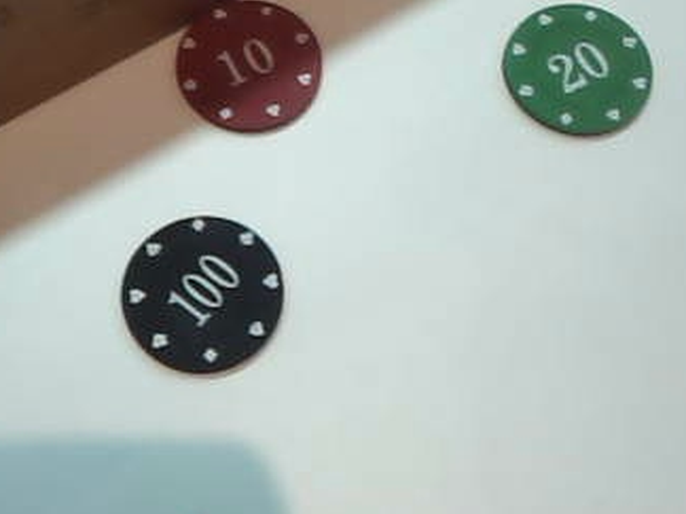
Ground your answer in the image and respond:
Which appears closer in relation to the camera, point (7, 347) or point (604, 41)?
point (7, 347)

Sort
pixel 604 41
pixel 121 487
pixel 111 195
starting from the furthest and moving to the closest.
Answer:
1. pixel 604 41
2. pixel 111 195
3. pixel 121 487

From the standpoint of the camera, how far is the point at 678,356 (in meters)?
0.23

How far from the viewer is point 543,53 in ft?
0.83

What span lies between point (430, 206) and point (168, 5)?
0.08 meters

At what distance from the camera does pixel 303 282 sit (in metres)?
0.23

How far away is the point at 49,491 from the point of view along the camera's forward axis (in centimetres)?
21.1

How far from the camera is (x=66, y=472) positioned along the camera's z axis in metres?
0.21

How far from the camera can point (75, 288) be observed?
8.89 inches

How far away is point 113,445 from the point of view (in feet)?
0.71

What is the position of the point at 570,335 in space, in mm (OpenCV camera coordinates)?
(53, 18, 231)

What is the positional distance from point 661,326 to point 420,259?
0.192ft

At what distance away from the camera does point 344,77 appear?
0.25 m

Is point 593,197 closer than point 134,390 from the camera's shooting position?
No

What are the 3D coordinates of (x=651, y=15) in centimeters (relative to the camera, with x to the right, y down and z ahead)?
(8.3, -6.5, 26.1)

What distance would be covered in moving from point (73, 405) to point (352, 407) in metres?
0.06

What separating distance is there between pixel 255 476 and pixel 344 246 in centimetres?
5.8

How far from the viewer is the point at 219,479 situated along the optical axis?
0.704 feet

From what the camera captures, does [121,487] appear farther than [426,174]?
No

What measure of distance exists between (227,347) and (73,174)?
0.06 m

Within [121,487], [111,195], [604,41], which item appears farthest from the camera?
[604,41]

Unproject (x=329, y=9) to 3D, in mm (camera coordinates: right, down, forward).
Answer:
(-4, -67, 255)

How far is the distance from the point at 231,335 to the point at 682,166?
121mm
